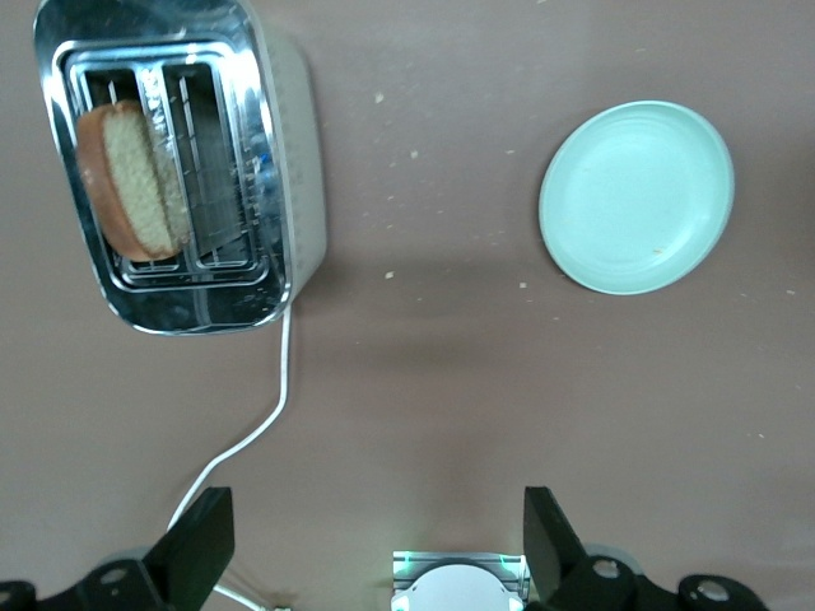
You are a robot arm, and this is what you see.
width of the blue plate:
20.1 cm
longest extent of the slice:
10.2 cm
the slice at x=129, y=172 distance from the blue plate at x=638, y=185:
47.2 cm
distance camera to the blue plate:
52.1 cm
